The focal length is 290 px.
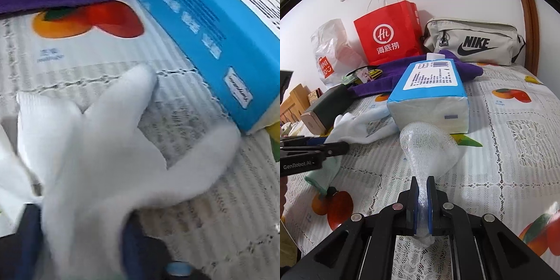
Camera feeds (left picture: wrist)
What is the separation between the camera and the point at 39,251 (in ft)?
0.32

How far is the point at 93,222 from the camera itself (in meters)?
0.11

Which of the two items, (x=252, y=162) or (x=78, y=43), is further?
(x=78, y=43)

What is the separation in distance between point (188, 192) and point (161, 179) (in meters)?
0.01

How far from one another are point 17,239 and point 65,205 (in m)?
0.03

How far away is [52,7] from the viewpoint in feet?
0.66

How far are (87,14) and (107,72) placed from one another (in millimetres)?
63

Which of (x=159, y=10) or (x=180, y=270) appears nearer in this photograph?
(x=180, y=270)

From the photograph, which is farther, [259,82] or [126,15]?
[126,15]

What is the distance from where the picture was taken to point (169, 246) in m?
0.13

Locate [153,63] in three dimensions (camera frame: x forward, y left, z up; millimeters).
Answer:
(193, -10, 51)

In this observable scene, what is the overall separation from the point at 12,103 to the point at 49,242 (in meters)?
0.09

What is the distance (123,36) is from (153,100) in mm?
60

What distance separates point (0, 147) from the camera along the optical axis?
12.0cm

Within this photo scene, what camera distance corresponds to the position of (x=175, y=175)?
0.457 ft

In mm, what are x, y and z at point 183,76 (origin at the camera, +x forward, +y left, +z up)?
(194, -30, 43)

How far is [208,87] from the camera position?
19.3 centimetres

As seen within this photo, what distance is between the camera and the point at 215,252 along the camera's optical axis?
132 mm

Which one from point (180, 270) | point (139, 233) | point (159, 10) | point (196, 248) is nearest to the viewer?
point (180, 270)

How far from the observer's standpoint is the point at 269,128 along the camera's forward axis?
0.19 metres

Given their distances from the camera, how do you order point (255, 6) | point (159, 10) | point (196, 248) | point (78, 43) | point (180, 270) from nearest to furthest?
point (180, 270)
point (196, 248)
point (255, 6)
point (78, 43)
point (159, 10)

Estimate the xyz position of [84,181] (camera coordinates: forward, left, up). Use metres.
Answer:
(0.119, 0.023, -0.018)

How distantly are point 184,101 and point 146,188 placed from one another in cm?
7.3
